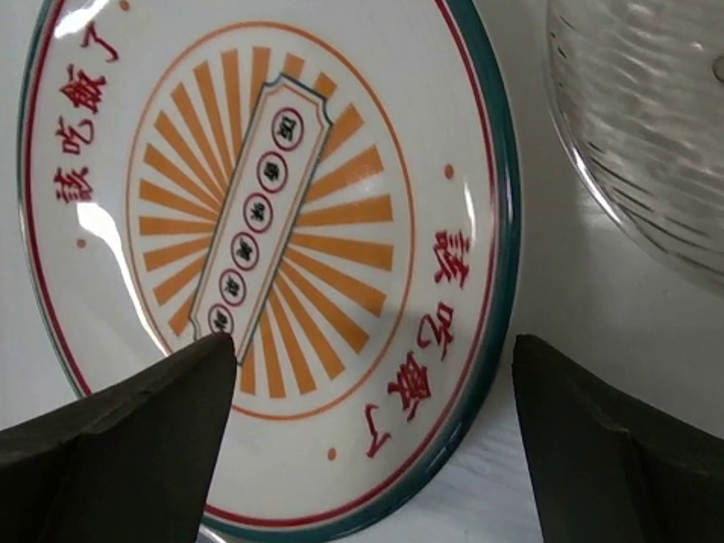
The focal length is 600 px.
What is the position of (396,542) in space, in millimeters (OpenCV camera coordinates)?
(11, 82, 179)

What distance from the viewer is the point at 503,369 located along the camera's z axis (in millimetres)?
152

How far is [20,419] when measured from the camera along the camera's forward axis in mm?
309

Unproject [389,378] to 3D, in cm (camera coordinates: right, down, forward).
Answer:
(0.8, 2.9, 16.2)

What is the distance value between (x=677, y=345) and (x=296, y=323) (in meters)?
0.107

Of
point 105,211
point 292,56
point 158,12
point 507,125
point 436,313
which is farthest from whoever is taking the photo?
point 105,211

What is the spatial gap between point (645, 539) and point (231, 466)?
0.156m

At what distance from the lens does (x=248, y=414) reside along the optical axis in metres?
0.201

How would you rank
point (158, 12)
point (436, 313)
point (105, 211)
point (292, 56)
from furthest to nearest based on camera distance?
point (105, 211)
point (158, 12)
point (292, 56)
point (436, 313)

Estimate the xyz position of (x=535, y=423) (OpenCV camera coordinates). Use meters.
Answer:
(0.037, 0.032, 0.124)

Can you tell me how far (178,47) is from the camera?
0.199 metres

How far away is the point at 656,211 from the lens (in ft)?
0.412

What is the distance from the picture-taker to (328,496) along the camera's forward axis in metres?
0.170

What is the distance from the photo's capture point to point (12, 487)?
2.60 inches

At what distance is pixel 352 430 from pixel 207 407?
54 millimetres

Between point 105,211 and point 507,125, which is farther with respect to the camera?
point 105,211

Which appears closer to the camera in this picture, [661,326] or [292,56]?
[661,326]

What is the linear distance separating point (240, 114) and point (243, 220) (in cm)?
3.3

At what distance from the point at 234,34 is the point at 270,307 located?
0.086 meters

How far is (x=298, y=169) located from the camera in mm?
177

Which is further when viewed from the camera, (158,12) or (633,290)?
(158,12)

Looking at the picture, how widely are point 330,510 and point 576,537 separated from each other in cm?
8.7

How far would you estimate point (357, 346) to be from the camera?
0.171 m
